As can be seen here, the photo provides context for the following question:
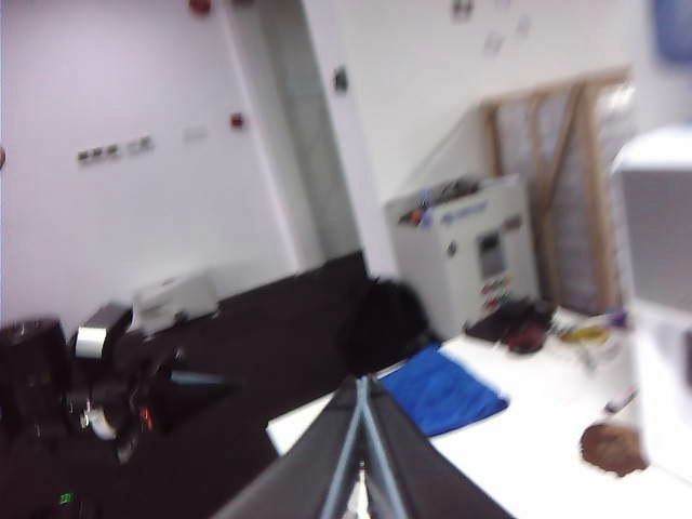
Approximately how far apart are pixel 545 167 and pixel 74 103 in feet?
10.158

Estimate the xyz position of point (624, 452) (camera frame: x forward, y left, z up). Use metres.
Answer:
(0.608, -0.335, -0.239)

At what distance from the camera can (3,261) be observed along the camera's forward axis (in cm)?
342.4

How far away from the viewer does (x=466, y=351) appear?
93.2 centimetres

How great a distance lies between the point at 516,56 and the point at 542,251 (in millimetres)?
1093

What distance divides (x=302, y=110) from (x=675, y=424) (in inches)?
150.98

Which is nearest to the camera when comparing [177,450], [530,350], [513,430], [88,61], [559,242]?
[513,430]

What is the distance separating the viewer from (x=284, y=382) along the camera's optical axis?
8.301 feet

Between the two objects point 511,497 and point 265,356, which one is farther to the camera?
point 265,356

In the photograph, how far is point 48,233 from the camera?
348.7 cm

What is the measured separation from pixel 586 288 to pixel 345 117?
1.463 m

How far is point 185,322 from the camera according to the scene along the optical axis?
374.1 centimetres

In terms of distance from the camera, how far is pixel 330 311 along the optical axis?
3.277 metres

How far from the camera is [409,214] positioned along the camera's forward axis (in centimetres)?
241.5

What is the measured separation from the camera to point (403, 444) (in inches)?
2.99

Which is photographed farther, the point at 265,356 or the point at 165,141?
the point at 165,141

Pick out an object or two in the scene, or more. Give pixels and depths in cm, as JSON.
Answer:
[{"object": "blue cloth", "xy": [440, 391], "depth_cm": 78.0}]

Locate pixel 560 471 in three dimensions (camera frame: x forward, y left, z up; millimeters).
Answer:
(601, -253, -260)
